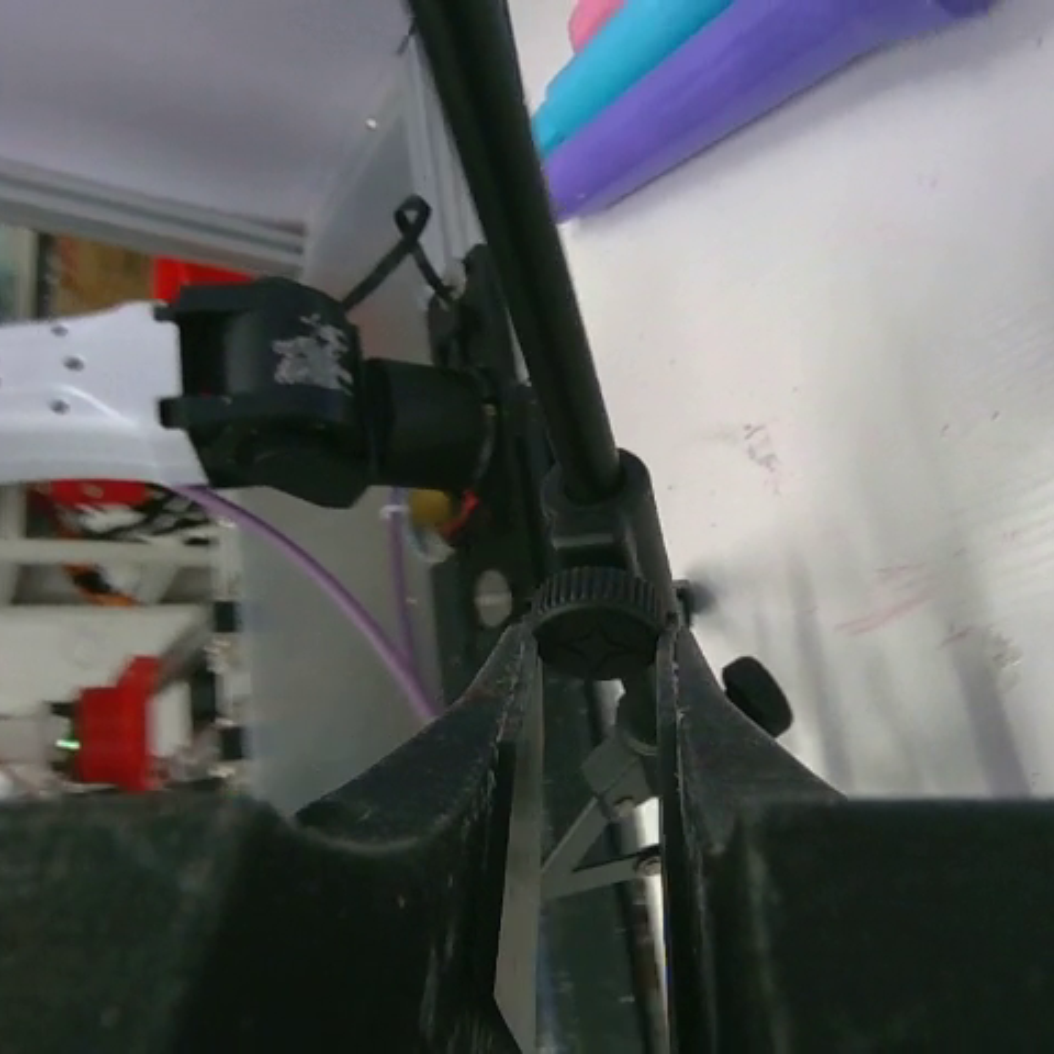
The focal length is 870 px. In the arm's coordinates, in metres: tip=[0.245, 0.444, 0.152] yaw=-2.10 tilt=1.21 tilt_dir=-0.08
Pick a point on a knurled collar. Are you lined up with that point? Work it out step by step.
Knurled collar: pixel (598, 615)
Spot straight below the gripper: (994, 640)
Offset right in the image ~ 0.011 m, after correcting for the viewing angle (in raw pixels, the point is left of the landing spot)
Offset up in the image ~ 0.004 m
Image right, in the arm's axes = (cos(yaw), sin(yaw)) = (cos(-2.10), sin(-2.10)) = (-0.505, -0.863)
Image up, in the arm's axes = (-sin(yaw), cos(yaw)) = (0.863, -0.505)
Move = offset right * image right + offset up * image up = 0.011 * (-0.505, -0.863) + 0.004 * (0.863, -0.505) = (-0.002, -0.012) m
Goal = tip + move = (0.245, 0.444) + (-0.002, -0.012) = (0.243, 0.432) m
Length of the move = sqrt((-0.002)**2 + (-0.012)**2) = 0.012 m
Lined up (within 0.02 m)? 0.012 < 0.02, so yes
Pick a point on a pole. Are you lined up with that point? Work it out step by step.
Pole: pixel (510, 209)
Spot straight below the gripper: (994, 640)
Offset right in the image ~ 0.035 m, after correcting for the viewing angle (in raw pixels, the point is left of the landing spot)
Offset up in the image ~ 0.052 m
Image right, in the arm's axes = (cos(yaw), sin(yaw)) = (cos(-2.10), sin(-2.10)) = (-0.505, -0.863)
Image up, in the arm's axes = (-sin(yaw), cos(yaw)) = (0.863, -0.505)
Move = offset right * image right + offset up * image up = 0.035 * (-0.505, -0.863) + 0.052 * (0.863, -0.505) = (0.027, -0.056) m
Goal = tip + move = (0.245, 0.444) + (0.027, -0.056) = (0.272, 0.388) m
Length of the move = sqrt(0.027**2 + (-0.056)**2) = 0.062 m
Lined up (within 0.02 m)? 0.062 >= 0.02, so no
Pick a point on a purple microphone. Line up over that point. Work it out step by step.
Purple microphone: pixel (780, 75)
Spot straight below the gripper: (994, 640)
Offset right in the image ~ -0.044 m
Offset up in the image ~ 0.180 m
Image right, in the arm's axes = (cos(yaw), sin(yaw)) = (cos(-2.10), sin(-2.10)) = (-0.505, -0.863)
Image up, in the arm's axes = (-sin(yaw), cos(yaw)) = (0.863, -0.505)
Move = offset right * image right + offset up * image up = -0.044 * (-0.505, -0.863) + 0.180 * (0.863, -0.505) = (0.178, -0.053) m
Goal = tip + move = (0.245, 0.444) + (0.178, -0.053) = (0.423, 0.391) m
Length of the move = sqrt(0.178**2 + (-0.053)**2) = 0.186 m
Lined up already (within 0.02 m)? 0.186 >= 0.02, so no
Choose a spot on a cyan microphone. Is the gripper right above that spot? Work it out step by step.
Cyan microphone: pixel (615, 62)
Spot straight below the gripper: (994, 640)
Offset right in the image ~ -0.119 m
Offset up in the image ~ 0.223 m
Image right, in the arm's axes = (cos(yaw), sin(yaw)) = (cos(-2.10), sin(-2.10)) = (-0.505, -0.863)
Image up, in the arm's axes = (-sin(yaw), cos(yaw)) = (0.863, -0.505)
Move = offset right * image right + offset up * image up = -0.119 * (-0.505, -0.863) + 0.223 * (0.863, -0.505) = (0.253, -0.010) m
Goal = tip + move = (0.245, 0.444) + (0.253, -0.010) = (0.498, 0.434) m
Length of the move = sqrt(0.253**2 + (-0.010)**2) = 0.253 m
Lined up (within 0.02 m)? 0.253 >= 0.02, so no
